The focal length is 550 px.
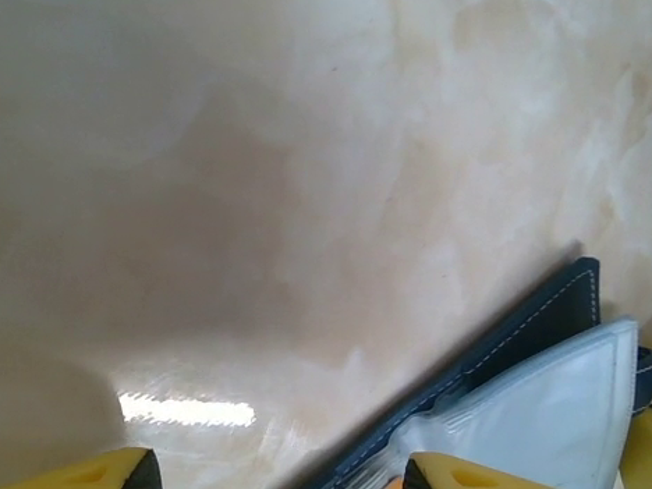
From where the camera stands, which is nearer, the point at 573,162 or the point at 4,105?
the point at 4,105

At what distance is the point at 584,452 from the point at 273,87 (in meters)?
0.141

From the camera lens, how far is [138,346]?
0.093 metres

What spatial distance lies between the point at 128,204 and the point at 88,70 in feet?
0.068

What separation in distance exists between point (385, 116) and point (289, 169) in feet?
0.081

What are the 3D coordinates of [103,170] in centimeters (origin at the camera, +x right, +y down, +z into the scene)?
(-3.5, -1.1, 8.3)

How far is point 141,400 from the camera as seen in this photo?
0.096 meters

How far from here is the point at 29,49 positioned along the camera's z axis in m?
0.073

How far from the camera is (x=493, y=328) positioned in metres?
0.156

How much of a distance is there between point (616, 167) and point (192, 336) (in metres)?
0.139

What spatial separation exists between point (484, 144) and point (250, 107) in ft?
0.208

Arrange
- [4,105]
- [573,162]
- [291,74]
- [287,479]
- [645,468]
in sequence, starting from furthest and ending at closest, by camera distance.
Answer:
1. [645,468]
2. [573,162]
3. [287,479]
4. [291,74]
5. [4,105]

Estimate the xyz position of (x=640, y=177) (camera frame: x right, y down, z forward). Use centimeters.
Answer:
(9.9, -2.1, 18.3)

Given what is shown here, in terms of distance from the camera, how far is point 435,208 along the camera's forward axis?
0.130m

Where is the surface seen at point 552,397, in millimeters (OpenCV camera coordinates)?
(60, 41, 150)

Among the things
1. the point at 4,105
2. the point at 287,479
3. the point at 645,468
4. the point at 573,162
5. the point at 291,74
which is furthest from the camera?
the point at 645,468

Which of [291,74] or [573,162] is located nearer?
[291,74]

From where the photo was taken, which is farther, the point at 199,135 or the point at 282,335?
the point at 282,335

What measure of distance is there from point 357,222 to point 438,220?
0.025 meters

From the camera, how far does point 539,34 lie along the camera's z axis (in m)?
0.136

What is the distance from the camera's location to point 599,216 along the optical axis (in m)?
0.175

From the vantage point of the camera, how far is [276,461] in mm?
120

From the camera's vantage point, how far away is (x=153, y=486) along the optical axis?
0.086 m
